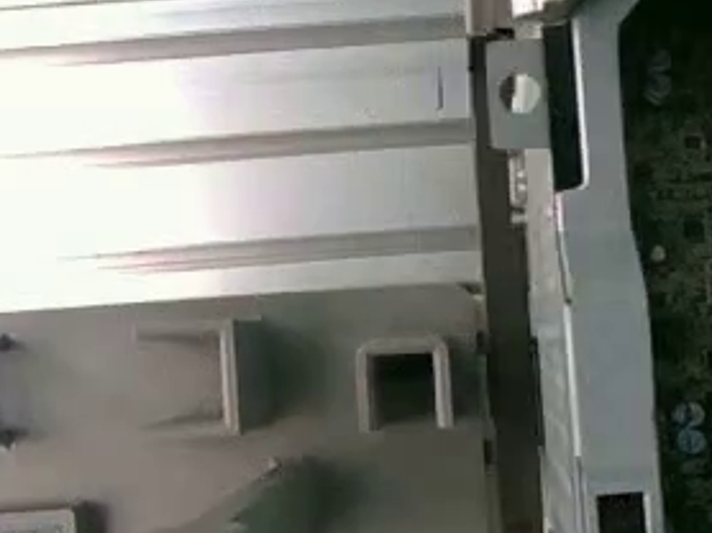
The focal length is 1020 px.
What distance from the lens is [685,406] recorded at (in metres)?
0.338

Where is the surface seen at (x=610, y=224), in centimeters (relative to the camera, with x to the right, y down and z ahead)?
(5.5, -0.9, 21.4)

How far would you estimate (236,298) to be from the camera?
14.86 inches

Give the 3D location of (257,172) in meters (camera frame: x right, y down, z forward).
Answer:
(-0.035, -0.034, 0.383)

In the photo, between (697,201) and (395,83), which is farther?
(395,83)

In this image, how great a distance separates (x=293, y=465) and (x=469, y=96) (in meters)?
0.149

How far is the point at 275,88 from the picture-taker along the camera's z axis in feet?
1.261

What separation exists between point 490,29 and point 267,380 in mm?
147

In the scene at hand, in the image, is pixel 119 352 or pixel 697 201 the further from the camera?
pixel 119 352

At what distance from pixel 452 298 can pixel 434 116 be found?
0.223 ft

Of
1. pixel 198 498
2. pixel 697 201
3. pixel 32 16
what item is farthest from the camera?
pixel 32 16

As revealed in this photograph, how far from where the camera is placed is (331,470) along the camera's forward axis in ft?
1.207

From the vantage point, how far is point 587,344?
0.201 meters

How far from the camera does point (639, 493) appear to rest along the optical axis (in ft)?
0.651

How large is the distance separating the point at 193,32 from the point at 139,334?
0.119m

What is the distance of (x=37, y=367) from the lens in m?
0.383

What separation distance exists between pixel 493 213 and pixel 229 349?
0.101 metres

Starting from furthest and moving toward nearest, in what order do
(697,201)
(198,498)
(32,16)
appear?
(32,16)
(198,498)
(697,201)

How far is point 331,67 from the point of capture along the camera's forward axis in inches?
15.04

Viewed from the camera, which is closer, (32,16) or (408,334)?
(408,334)

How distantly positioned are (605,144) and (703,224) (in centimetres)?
14.6

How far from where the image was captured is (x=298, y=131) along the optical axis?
1.255 feet

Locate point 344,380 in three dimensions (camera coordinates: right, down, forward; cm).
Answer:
(-0.3, 4.1, 36.9)
